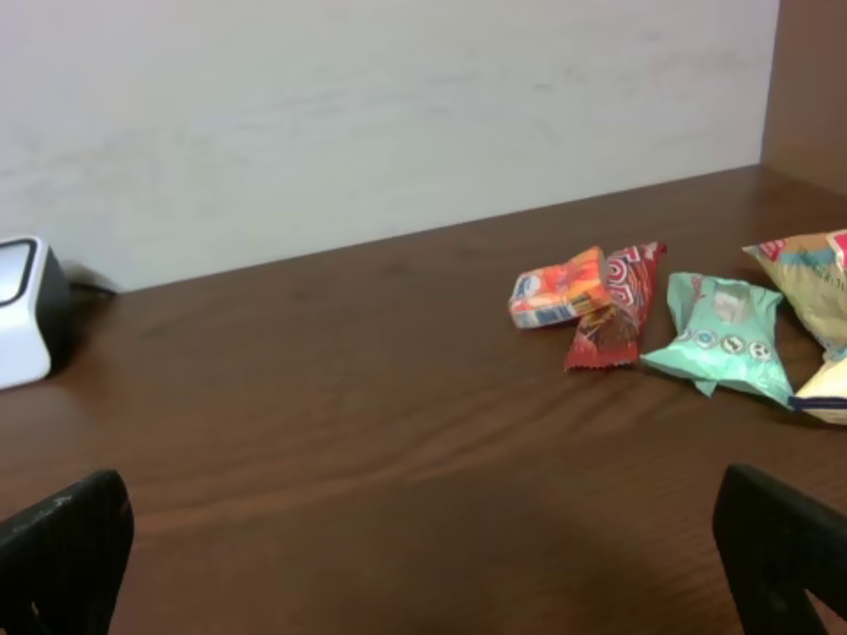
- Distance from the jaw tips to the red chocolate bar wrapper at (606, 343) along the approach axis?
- Ignoring sideways offset, the red chocolate bar wrapper at (606, 343) is ahead of the fingertips along the approach axis by 278 millimeters.
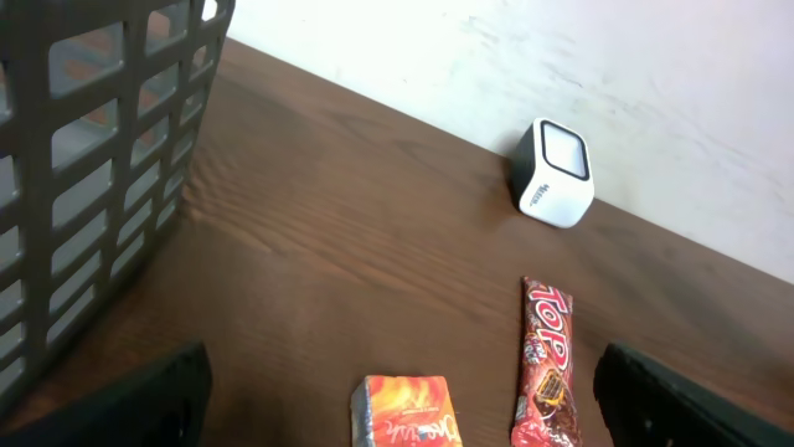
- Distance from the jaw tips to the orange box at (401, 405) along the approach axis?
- Ignoring sideways offset, the orange box at (401, 405) is ahead of the fingertips along the approach axis by 80 millimeters.
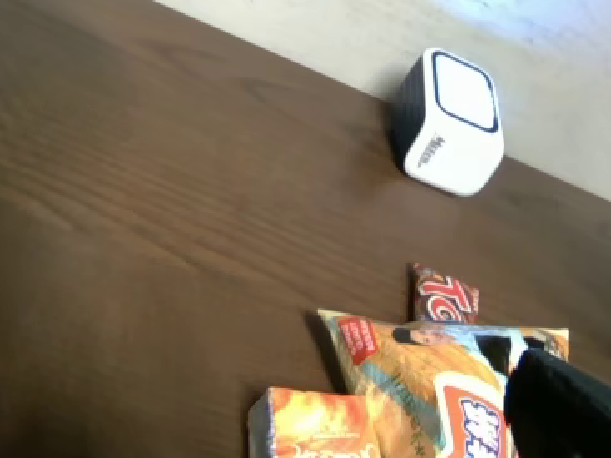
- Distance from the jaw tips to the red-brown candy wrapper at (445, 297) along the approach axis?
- Ignoring sideways offset, the red-brown candy wrapper at (445, 297) is ahead of the fingertips along the approach axis by 230 millimeters.
